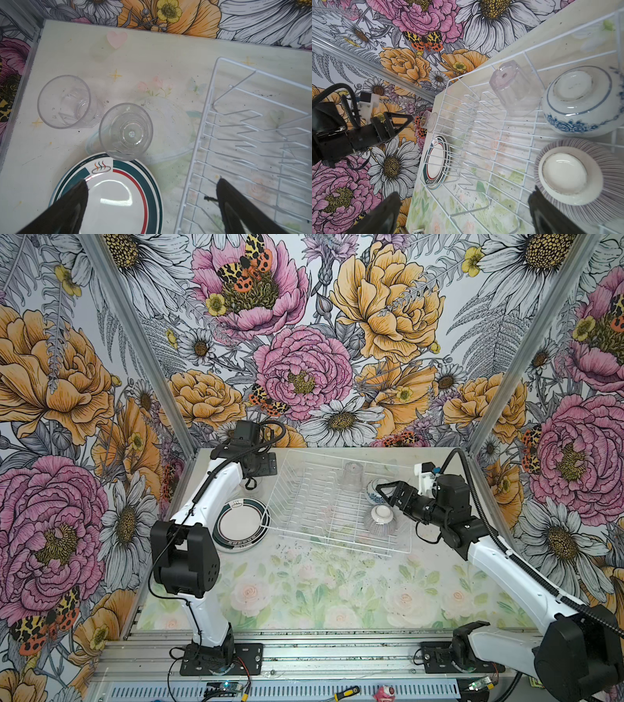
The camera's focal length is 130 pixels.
Query: Is the plate at (112,198) or pixel (289,104) the nearer one? Reply in plain English.
Result: Between pixel (289,104) and the plate at (112,198), the nearer to the camera turns out to be the plate at (112,198).
Query: How far would I have to move to get from pixel (49,18) to the plate at (112,198) in a straight line? Reply in plain English.
Result: Going straight from pixel (49,18) to the plate at (112,198) covers 46.0 cm.
Query: Looking at this photo, is pixel (49,18) or pixel (272,157) farther from where the picture was taken? Reply in plain English.
Result: Of pixel (49,18) and pixel (272,157), the one farther from the camera is pixel (49,18).
